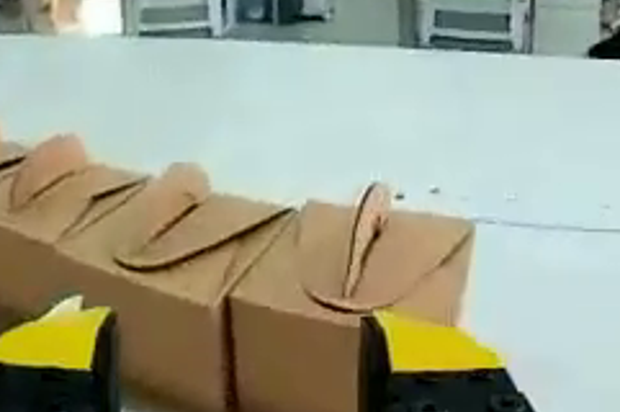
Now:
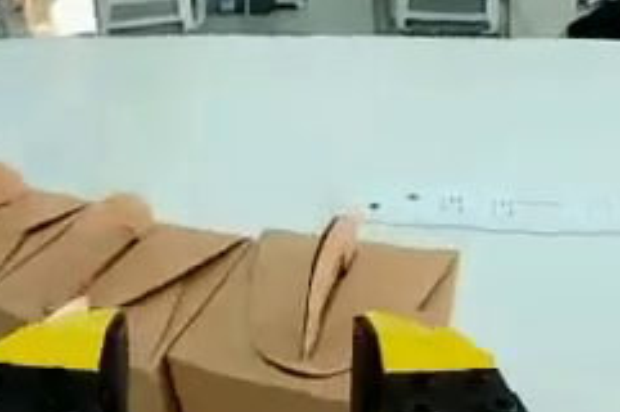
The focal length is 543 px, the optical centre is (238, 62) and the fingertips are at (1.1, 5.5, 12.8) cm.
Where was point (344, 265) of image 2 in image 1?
[379, 226]
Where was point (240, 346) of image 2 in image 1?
[292, 289]
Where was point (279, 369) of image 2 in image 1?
[327, 307]
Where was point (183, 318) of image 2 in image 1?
[240, 268]
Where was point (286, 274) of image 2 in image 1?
[329, 235]
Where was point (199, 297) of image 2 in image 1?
[253, 252]
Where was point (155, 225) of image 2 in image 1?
[212, 194]
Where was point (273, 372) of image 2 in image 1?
[323, 309]
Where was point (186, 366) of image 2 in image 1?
[246, 305]
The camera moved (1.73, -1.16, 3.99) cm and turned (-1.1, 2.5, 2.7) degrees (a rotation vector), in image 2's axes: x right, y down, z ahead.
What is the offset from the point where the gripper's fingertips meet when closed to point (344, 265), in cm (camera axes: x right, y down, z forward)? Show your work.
Match in image 1: (379, 226)
Lens distortion: significant, but it mostly cancels in the depth
Without the rotation = (379, 226) rotated by (1.1, -2.5, -2.7) degrees = (360, 207)
Shift in y = 207 − 265 = -58 px
Pixels from centre = 207 − 62 = 145 px
Depth = (focal length × move down − pixels from centre × move ahead) ÷ shift = (543 × (-1.16) − 145 × 3.99) ÷ (-58) = (-629.88 − 578.55) ÷ (-58) = -1208.43 ÷ (-58) = 20.8 cm
Right of the camera ≈ 4.3 cm
Down from the camera ≈ 8.3 cm
Offset = (right, down, depth) − fingertips = (4.3, 8.3, 20.8) − (1.1, 5.5, 12.8) = (3.2, 2.8, 8.0) cm
Between the fingers? no
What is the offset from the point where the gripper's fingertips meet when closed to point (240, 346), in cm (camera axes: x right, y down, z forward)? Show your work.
Match in image 1: (292, 289)
Lens distortion: too large to triangulate
Depth ≈ 17.8 cm
Right of the camera ≈ 0.1 cm
Down from the camera ≈ 10.3 cm
Offset = (right, down, depth) − fingertips = (0.1, 10.3, 17.8) − (1.1, 5.5, 12.8) = (-1.0, 4.8, 5.0) cm
Between the fingers? no
